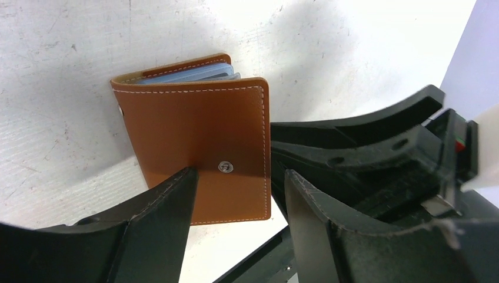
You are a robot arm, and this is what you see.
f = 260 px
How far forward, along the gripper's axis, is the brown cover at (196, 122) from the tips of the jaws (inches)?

0.4 inches

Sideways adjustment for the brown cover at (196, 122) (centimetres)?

2.2 centimetres left

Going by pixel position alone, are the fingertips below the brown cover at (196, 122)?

yes

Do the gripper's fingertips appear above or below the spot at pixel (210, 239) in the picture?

above

